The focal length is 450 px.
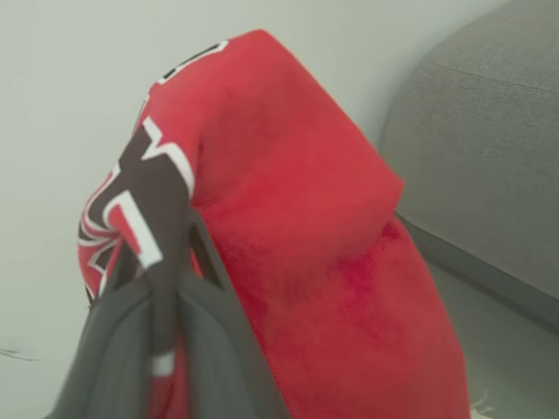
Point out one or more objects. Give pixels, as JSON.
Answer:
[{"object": "jersey", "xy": [323, 281]}]

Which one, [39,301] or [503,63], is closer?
[39,301]

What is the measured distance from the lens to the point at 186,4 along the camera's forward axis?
40.6 cm

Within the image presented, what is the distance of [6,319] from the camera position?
0.442m

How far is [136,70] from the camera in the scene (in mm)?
404

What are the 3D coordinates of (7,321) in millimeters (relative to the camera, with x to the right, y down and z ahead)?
(-286, 124, 444)

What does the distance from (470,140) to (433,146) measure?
4.9cm

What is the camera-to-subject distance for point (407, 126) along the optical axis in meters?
0.623

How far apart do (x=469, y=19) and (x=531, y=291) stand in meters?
0.392

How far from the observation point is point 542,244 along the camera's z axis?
1.811 feet

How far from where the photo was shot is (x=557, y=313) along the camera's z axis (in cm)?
61.7

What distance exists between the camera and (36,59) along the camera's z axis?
338mm

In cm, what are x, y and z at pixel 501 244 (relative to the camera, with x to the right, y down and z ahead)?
(25.3, 3.8, 59.7)

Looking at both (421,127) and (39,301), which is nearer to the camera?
(39,301)

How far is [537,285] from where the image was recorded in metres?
0.590

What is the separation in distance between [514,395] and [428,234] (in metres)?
0.209

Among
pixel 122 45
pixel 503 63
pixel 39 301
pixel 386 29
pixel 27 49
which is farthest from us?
pixel 386 29

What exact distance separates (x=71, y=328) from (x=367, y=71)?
49.8 centimetres
